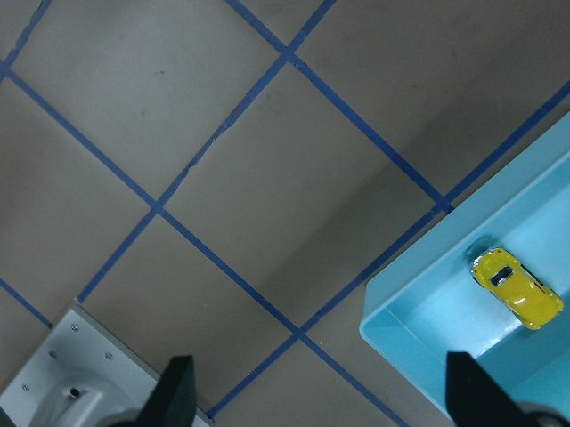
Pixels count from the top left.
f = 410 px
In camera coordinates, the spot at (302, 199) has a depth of 19 in.
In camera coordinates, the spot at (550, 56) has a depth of 16 in.
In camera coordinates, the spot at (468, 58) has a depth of 17 in.
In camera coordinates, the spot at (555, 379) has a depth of 18 in.
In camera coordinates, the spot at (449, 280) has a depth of 19 in.
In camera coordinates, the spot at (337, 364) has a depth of 21 in.
